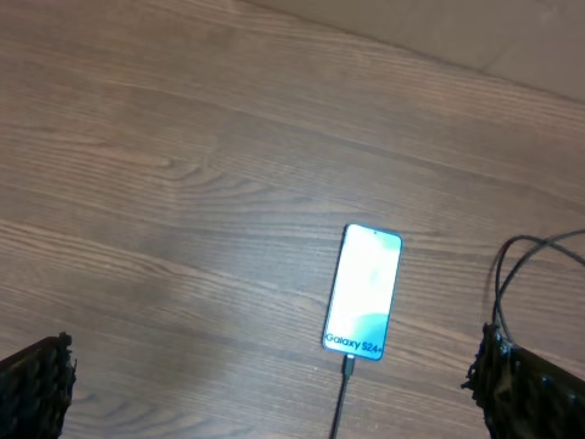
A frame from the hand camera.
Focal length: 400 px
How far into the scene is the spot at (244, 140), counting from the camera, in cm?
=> 51.3
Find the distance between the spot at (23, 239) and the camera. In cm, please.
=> 43.5
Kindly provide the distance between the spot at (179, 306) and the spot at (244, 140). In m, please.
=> 0.224
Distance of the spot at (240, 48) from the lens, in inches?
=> 21.2
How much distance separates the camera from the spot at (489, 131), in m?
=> 0.589
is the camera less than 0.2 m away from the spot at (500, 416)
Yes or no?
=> Yes.
